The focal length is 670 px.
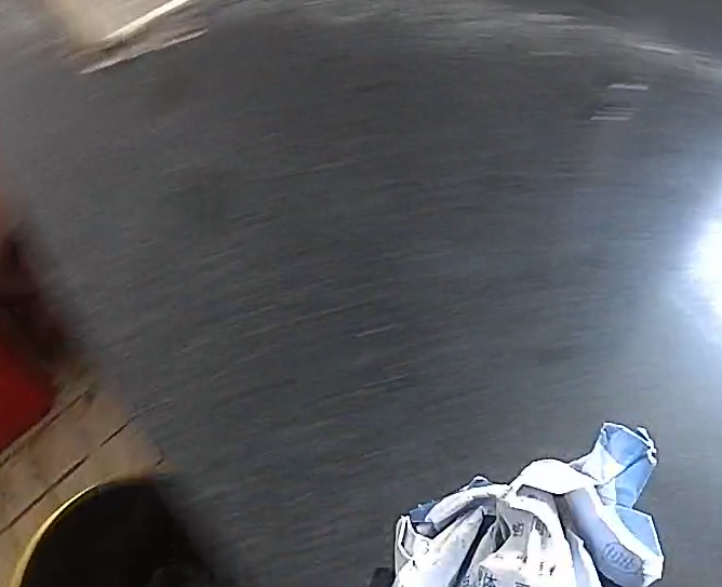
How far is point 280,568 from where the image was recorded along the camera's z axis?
0.16 meters

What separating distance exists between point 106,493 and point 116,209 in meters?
0.29

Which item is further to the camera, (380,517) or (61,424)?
(61,424)

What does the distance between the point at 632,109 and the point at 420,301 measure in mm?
121

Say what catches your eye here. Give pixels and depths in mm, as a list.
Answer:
- dark countertop (486, 205): 215 mm
- crumpled white-and-blue paper wrapper (522, 586): 89 mm

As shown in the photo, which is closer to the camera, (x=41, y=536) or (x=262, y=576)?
(x=262, y=576)

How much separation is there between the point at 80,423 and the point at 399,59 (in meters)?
0.95

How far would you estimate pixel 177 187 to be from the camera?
0.23 metres

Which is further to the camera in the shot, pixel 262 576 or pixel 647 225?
pixel 647 225

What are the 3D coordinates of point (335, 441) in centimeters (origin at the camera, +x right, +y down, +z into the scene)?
(-0.7, 4.0, 17.8)

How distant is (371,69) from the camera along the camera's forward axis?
25.6cm

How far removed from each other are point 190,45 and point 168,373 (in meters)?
0.16

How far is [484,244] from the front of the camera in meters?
0.21

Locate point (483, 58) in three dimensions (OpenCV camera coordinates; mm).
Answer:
(46, -97, 256)

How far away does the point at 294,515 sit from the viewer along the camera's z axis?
0.17 metres

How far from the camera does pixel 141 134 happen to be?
250 mm

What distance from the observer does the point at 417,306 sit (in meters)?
0.20

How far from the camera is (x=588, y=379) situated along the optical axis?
18.0 cm
